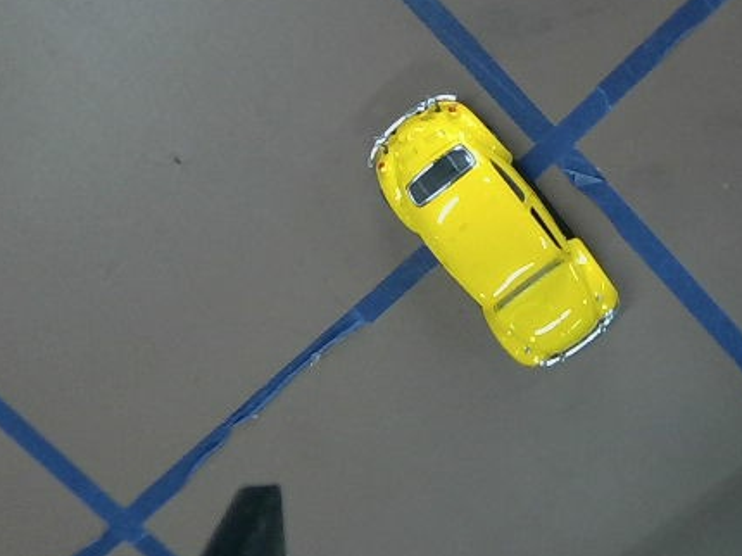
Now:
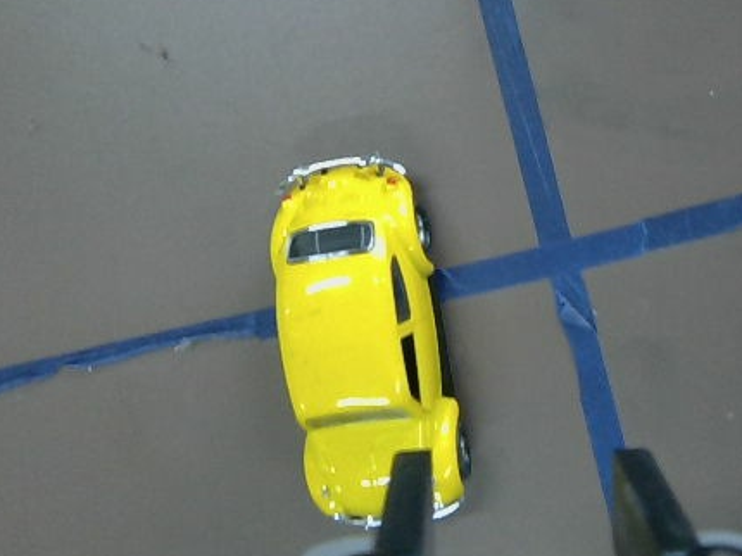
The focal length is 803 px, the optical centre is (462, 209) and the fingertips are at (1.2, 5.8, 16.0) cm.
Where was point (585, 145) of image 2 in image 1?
[531, 55]
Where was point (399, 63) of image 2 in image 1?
[362, 69]
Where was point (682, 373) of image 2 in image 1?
[678, 176]
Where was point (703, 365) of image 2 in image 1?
[689, 162]
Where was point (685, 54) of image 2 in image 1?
out of view
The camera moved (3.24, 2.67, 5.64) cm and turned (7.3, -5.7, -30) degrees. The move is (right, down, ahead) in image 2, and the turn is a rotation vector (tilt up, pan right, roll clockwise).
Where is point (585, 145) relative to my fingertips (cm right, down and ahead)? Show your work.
Match in image 1: (531, 55)
Lens distortion: small
With the camera's turn undone = (531, 55) rotated by (-7.3, 5.7, 30) degrees = (650, 228)
Parallax in y = 228 - 145 = 83 px
Pixels from centre = 228 - 209 = 19 px
Depth = (focal length * move down - pixels from centre * move ahead) / parallax = (803 * 2.67 - 19 * 5.64) / 83 = (2144.01 - 107.16) / 83 = 2036.85 / 83 = 24.5 cm
Right of the camera = (x - centre x) * depth / focal length = (585 - 462) * 24.5 / 803 = 3.8 cm
Down from the camera = (y - centre y) * depth / focal length = (145 - 209) * 24.5 / 803 = -2.0 cm
Offset = (right, down, depth) - fingertips = (3.8, -2.0, 24.5) - (1.2, 5.8, 16.0) = (2.6, -7.8, 8.5) cm
Between the fingers? no
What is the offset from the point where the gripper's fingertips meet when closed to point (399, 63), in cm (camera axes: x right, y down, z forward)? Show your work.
Match in image 1: (362, 69)
Lens distortion: small
With the camera's turn undone = (362, 69) rotated by (-7.3, 5.7, 30) degrees = (496, 158)
Parallax in x = 496 - 399 = 97 px
Pixels from centre = 496 - 462 = 34 px
Depth = (focal length * move right - pixels from centre * move ahead) / parallax = (803 * 3.24 - 34 * 5.64) / 97 = (2601.72 - 191.76) / 97 = 2409.96 / 97 = 24.8 cm
Right of the camera = (x - centre x) * depth / focal length = (399 - 462) * 24.8 / 803 = -1.9 cm
Down from the camera = (y - centre y) * depth / focal length = (63 - 209) * 24.8 / 803 = -4.5 cm
Offset = (right, down, depth) - fingertips = (-1.9, -4.5, 24.8) - (1.2, 5.8, 16.0) = (-3.1, -10.3, 8.8) cm
Between the fingers? no
